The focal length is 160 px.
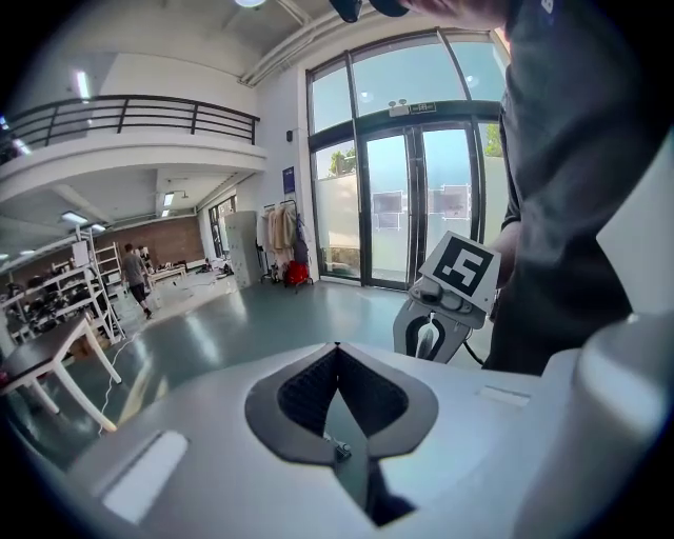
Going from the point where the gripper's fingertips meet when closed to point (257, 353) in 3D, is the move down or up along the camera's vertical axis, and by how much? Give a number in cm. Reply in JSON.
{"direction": "down", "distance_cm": 73.1}

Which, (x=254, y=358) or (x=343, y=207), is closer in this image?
(x=254, y=358)

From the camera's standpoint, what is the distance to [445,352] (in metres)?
0.151

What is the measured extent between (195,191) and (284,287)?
4.153 metres

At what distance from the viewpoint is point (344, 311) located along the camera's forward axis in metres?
1.881

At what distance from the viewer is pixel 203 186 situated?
3.341 meters

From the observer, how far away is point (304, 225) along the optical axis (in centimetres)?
231.4

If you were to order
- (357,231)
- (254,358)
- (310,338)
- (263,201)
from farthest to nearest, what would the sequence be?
(263,201), (357,231), (310,338), (254,358)

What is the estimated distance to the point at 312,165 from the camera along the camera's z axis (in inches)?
95.31

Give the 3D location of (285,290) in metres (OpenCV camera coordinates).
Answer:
(-0.846, 0.385, 2.614)

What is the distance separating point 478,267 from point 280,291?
106.38 inches

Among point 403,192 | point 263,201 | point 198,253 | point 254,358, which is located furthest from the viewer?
point 198,253

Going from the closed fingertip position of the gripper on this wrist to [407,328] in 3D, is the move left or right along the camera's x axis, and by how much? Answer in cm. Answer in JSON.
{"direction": "right", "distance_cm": 8.3}

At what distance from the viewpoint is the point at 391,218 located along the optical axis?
2054mm

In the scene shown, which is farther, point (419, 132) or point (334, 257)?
point (334, 257)

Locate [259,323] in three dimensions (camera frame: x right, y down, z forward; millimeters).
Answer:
(-893, 662, 1707)

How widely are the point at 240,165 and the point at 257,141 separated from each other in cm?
80.7

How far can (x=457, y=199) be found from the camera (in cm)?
155.1

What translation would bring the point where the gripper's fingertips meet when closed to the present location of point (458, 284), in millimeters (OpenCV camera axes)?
(122, -35, 34)

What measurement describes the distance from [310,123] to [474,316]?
10.710ft

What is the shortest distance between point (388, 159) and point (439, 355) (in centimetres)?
234.6

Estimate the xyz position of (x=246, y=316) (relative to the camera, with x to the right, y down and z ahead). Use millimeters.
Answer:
(-1152, 637, 1863)

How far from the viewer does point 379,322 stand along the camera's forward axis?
160.4 centimetres

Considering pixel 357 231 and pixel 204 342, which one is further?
pixel 357 231

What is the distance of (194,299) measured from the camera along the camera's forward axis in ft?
8.564

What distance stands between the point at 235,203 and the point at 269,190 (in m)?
2.172

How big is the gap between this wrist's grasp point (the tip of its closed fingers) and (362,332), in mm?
1527
